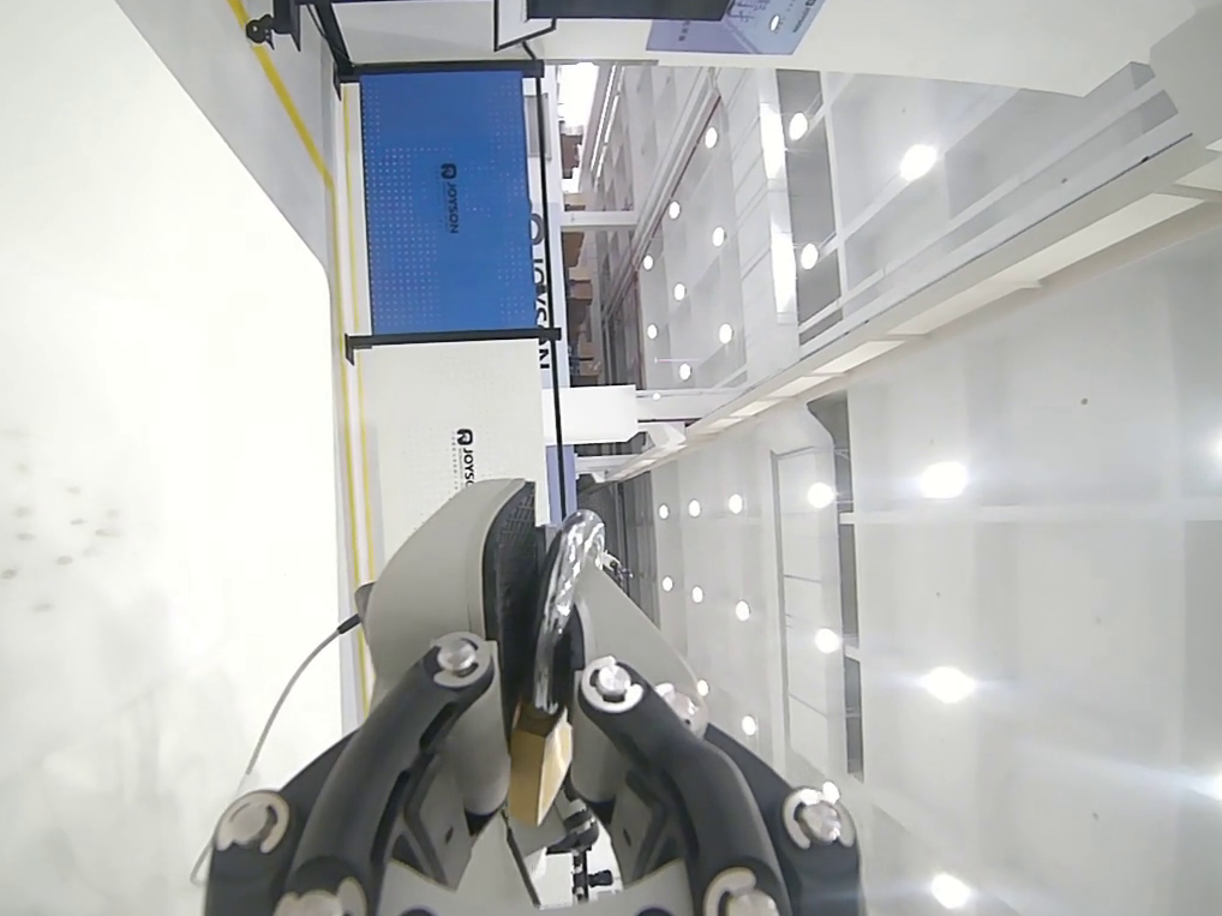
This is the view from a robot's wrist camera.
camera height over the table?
19.1 cm
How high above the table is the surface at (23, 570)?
0.0 cm
